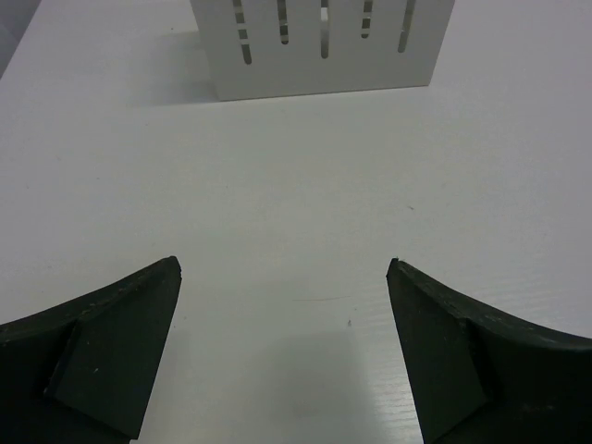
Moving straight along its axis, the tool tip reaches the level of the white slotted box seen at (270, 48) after 204 millimeters.
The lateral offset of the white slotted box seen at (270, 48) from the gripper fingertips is 14 millimeters left.
